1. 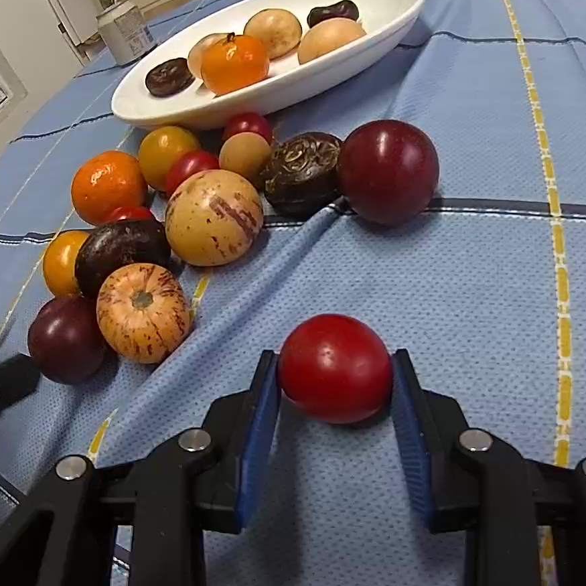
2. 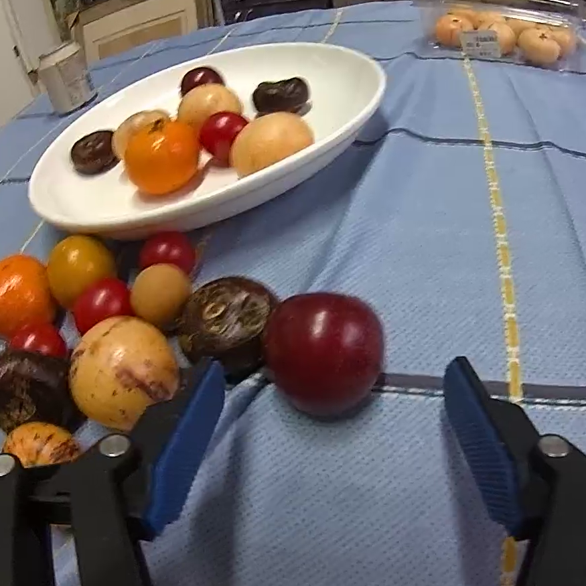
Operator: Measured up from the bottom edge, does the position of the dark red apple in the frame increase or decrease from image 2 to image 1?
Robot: increase
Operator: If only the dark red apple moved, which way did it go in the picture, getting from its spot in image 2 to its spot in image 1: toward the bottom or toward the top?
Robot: toward the top
